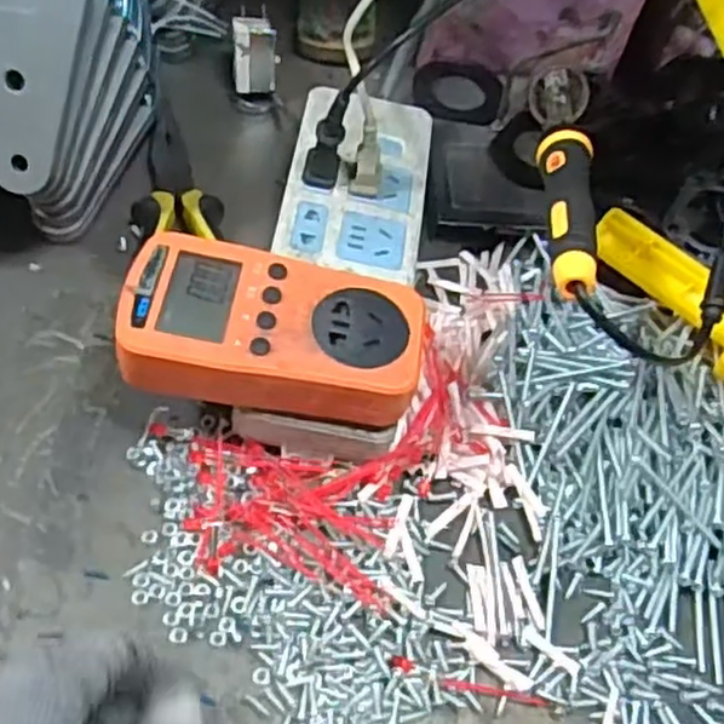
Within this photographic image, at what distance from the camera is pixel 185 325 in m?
0.348

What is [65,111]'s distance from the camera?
0.400 m

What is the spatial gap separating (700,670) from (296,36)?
45.3 cm

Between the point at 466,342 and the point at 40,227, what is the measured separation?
0.237 meters

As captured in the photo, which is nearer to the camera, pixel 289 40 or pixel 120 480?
pixel 120 480

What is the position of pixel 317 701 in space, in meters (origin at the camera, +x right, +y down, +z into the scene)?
(-0.018, 0.140, 0.339)

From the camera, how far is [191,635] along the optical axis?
1.146 feet

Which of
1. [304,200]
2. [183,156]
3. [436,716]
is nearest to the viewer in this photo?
[436,716]

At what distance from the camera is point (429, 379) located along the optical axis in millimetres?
412

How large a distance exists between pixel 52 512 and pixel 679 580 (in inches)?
11.40

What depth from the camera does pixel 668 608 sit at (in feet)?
1.242

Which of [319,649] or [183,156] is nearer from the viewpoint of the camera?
[319,649]

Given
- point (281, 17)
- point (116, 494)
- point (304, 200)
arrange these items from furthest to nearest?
point (281, 17)
point (304, 200)
point (116, 494)

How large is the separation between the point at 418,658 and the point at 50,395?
0.709ft

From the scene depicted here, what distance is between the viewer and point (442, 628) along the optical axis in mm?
359

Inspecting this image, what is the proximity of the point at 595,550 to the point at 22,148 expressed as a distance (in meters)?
0.328

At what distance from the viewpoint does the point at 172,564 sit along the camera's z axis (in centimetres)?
36.4

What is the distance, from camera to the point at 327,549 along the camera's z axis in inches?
14.68

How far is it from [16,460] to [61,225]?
0.450 ft

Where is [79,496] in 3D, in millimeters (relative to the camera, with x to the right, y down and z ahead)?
(-130, 62, 380)

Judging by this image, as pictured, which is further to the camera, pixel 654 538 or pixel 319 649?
pixel 654 538

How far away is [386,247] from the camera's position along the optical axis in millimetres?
437

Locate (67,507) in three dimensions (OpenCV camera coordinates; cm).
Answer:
(-13.5, 6.7, 37.6)
